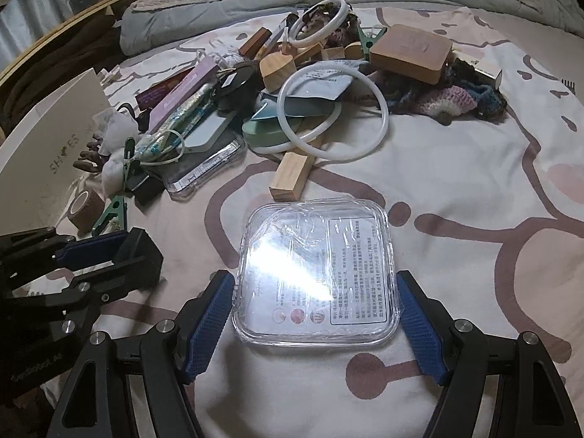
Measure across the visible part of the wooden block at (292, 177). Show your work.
Actual size ≈ 2.1 cm
Edges: (276, 171), (305, 182)
Size in pixels = √((305 − 276)² + (182 − 171)²) = 31 px
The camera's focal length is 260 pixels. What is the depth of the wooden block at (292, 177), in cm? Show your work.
Depth = focal length × actual size ÷ size in pixels = 260 × 2.1 ÷ 31 = 17.6 cm
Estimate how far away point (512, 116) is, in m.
0.169
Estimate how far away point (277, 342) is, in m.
0.100
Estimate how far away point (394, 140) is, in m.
0.176
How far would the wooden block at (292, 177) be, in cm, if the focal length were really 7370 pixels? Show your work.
Depth = focal length × actual size ÷ size in pixels = 7370 × 2.1 ÷ 31 = 499.3 cm
